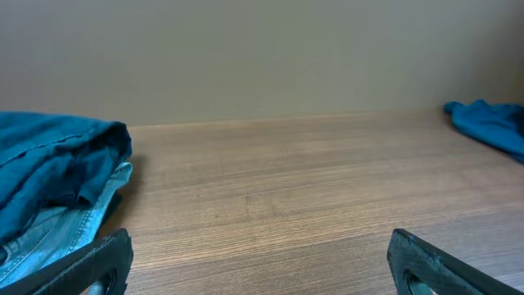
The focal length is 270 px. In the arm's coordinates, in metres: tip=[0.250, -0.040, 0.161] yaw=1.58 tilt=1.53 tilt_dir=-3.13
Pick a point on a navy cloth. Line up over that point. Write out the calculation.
Navy cloth: at (64, 151)
Spot straight below the gripper: below the image
Gap right in the image ≈ -0.223 m
Gap up in the image ≈ 0.193 m
Image right, in the arm's axes = (cos(yaw), sin(yaw)) = (cos(1.58), sin(1.58)) = (-0.009, 1.000)
Image up, in the arm's axes = (-sin(yaw), cos(yaw)) = (-1.000, -0.009)
Move = gap right × image right + gap up × image up = -0.223 × (-0.009, 1.000) + 0.193 × (-1.000, -0.009) = (-0.191, -0.225) m
Target = tip + move = (0.250, -0.040) + (-0.191, -0.225) = (0.059, -0.265) m
Distance to move = √((-0.191)² + (-0.225)²) = 0.295 m
Lined up already (within 0.02 m)? 0.295 ≥ 0.02, so no
